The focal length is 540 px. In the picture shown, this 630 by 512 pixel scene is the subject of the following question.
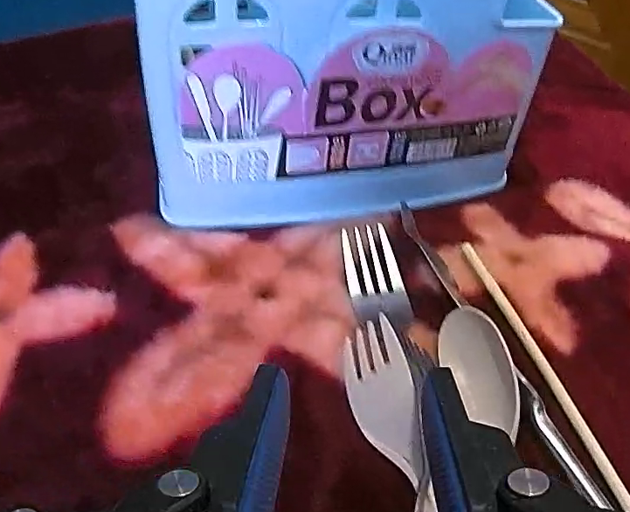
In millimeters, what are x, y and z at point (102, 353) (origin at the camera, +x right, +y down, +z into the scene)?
(-84, 38, 197)

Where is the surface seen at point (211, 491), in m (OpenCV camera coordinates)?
(-0.017, 0.038, 0.079)

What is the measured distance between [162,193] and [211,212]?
1.07 inches

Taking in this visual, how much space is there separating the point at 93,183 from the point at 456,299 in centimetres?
19.6

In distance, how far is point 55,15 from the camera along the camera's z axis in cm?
65.4

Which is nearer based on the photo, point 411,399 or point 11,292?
point 411,399

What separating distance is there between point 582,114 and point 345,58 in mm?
253

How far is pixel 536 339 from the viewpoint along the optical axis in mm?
212

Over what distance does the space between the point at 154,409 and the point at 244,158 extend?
11.3 cm

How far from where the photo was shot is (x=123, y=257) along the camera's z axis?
23.6 cm

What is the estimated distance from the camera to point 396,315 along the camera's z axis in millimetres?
220

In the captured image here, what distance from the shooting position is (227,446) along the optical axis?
0.09m

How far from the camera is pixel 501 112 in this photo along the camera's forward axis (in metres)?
0.25

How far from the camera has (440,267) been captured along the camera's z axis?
23.8cm

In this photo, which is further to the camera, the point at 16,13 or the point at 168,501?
the point at 16,13

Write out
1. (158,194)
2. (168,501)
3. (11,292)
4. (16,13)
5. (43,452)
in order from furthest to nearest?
1. (16,13)
2. (158,194)
3. (11,292)
4. (43,452)
5. (168,501)

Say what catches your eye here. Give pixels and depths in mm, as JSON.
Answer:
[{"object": "white spoon", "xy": [478, 363], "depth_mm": 187}, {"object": "white plastic fork", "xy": [377, 407], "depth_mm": 184}, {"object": "metal fork", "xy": [373, 266], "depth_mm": 238}, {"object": "chopstick", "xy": [549, 377], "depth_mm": 193}, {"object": "light blue utensil box", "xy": [328, 56], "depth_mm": 200}]

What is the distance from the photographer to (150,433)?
0.17 meters
